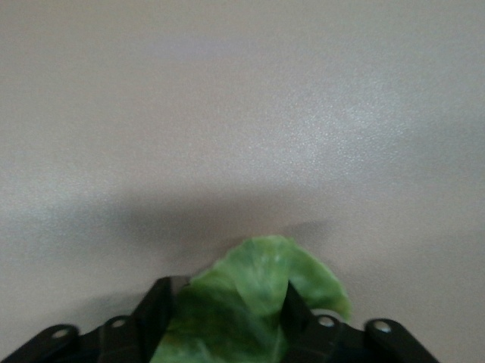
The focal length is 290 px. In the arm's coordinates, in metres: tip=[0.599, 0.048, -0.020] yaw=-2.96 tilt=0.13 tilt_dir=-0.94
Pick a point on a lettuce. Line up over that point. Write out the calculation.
Lettuce: at (258, 292)
Where the gripper would land: (224, 289)
Offset right in the image ≈ 0.019 m
Offset up in the image ≈ 0.012 m
Image right, in the arm's axes = (cos(yaw), sin(yaw)) = (cos(-2.96), sin(-2.96)) = (-0.984, -0.181)
Image up, in the arm's axes = (-sin(yaw), cos(yaw)) = (0.181, -0.984)
Move = offset right × image right + offset up × image up = 0.019 × (-0.984, -0.181) + 0.012 × (0.181, -0.984) = (-0.017, -0.015) m
New position = tip + move = (0.599, 0.048) + (-0.017, -0.015) = (0.582, 0.033) m
Distance to move = √((-0.017)² + (-0.015)²) = 0.023 m
Lined up before the move (within 0.02 m)? 0.023 ≥ 0.02, so no
